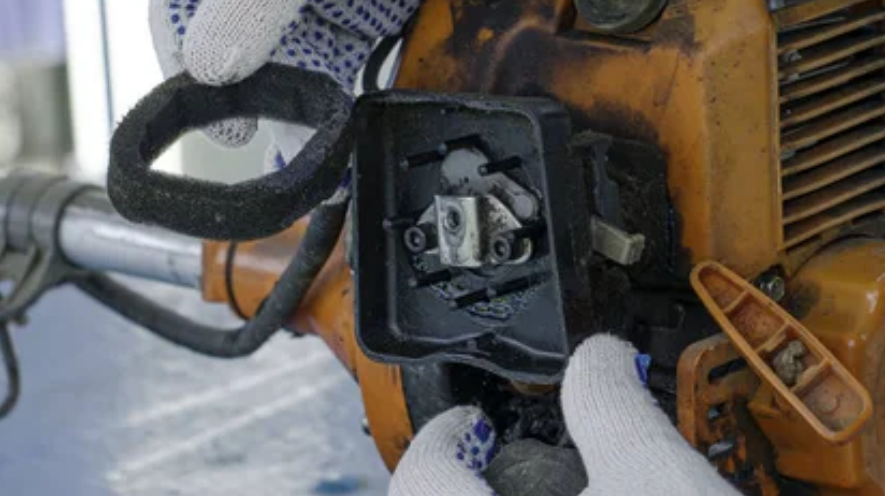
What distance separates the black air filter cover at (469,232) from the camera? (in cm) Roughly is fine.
83 cm.

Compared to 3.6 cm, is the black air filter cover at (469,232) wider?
Yep.

